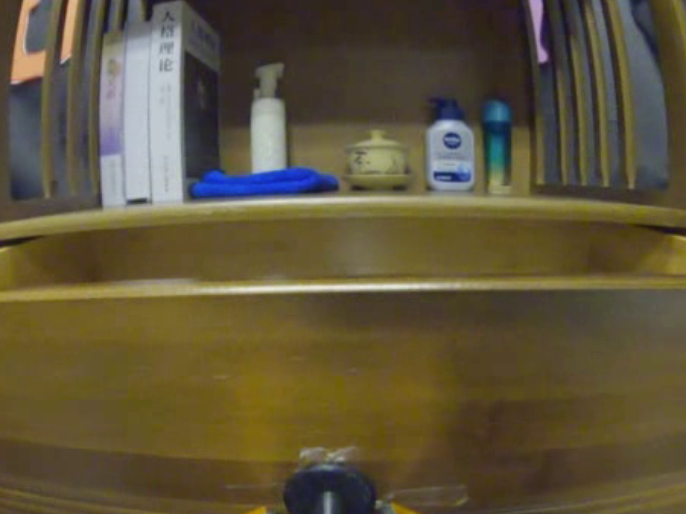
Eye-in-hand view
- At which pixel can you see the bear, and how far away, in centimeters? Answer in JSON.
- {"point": null, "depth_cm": null}
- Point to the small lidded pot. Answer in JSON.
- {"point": [377, 157]}
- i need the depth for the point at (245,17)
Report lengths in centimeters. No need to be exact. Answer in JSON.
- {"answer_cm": 62}
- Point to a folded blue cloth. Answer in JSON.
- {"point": [260, 181]}
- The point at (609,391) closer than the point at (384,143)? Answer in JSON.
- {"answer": true}
